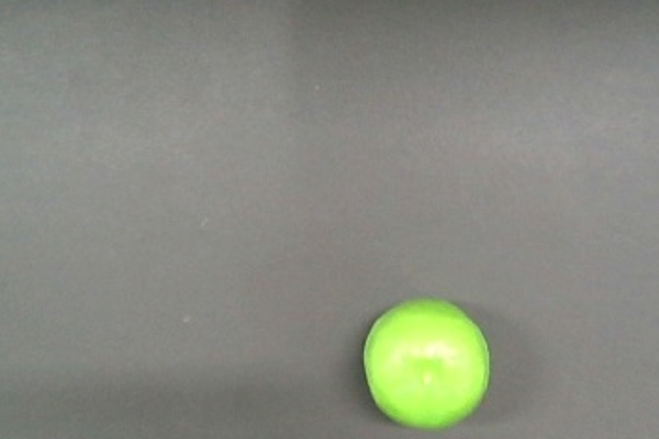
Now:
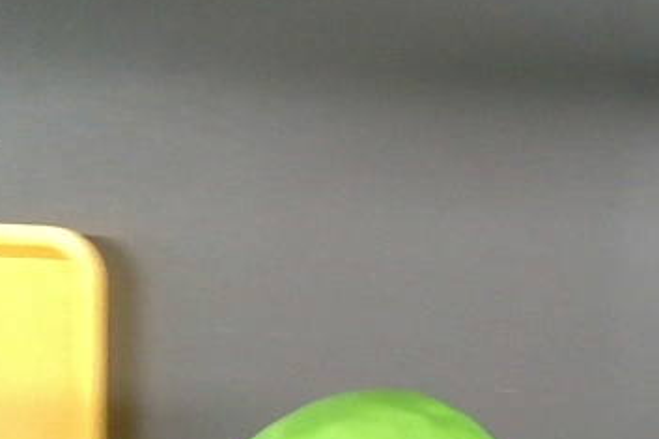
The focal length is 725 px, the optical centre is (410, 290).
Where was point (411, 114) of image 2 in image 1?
[55, 24]
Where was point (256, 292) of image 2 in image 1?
out of view
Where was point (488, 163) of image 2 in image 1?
[142, 72]
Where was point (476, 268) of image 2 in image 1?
[142, 189]
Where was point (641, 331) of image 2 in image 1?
[327, 248]
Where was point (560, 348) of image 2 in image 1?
[241, 272]
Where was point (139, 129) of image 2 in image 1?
out of view
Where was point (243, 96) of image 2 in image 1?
out of view
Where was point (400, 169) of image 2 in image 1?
[49, 85]
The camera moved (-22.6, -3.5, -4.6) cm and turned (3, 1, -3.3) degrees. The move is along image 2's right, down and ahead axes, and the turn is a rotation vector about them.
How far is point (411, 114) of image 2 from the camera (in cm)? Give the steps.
Match in image 1: (55, 24)
Lens distortion: small
Without the rotation = (55, 24) rotated by (-3, -1, 3.3) degrees = (61, 44)
Disparity in x = 61 - 411 = -350 px
Pixels from centre = 61 - 410 = -349 px
Depth = (focal length · move right - pixels from centre · move ahead) / disparity = (725 · (-22.6) - (-349) · (-4.6)) / (-350) = (-16385 - 1605.4) / (-350) = -17990.4 / (-350) = 51.4 cm
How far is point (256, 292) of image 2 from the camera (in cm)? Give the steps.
Match in image 1: out of view, so can't triangulate
Depth by eye ≈ 51.8 cm
